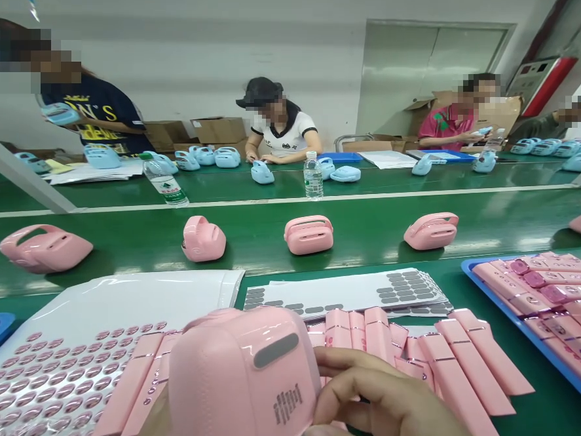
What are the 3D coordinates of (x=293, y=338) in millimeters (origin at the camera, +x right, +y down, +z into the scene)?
(2, 100, 124)

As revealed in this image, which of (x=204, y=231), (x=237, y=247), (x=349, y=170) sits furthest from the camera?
(x=349, y=170)

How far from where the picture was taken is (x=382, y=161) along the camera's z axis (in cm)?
114.0

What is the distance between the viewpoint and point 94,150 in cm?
128.3

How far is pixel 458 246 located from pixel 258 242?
53.6 cm

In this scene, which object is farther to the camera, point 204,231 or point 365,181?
point 365,181

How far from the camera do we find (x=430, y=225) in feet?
1.368

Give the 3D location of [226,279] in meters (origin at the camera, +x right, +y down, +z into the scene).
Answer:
(-0.127, 0.166, 0.432)

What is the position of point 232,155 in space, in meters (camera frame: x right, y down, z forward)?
(-0.300, -0.438, 1.184)

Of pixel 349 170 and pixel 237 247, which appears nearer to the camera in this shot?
pixel 237 247

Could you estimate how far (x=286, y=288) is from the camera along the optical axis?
37.7 cm

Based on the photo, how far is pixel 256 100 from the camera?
1104 mm

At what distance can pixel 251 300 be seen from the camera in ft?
1.192

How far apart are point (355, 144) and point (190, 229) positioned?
1826mm

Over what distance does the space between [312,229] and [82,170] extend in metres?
1.304

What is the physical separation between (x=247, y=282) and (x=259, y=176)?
25.28 inches

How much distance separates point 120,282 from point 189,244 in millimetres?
150

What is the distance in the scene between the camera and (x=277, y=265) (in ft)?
1.583

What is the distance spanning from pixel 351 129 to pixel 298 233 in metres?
3.106

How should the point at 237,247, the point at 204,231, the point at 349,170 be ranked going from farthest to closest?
the point at 349,170 → the point at 237,247 → the point at 204,231

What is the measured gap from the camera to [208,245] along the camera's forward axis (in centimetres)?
47.4

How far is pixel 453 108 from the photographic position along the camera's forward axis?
1074mm

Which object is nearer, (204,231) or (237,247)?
(204,231)
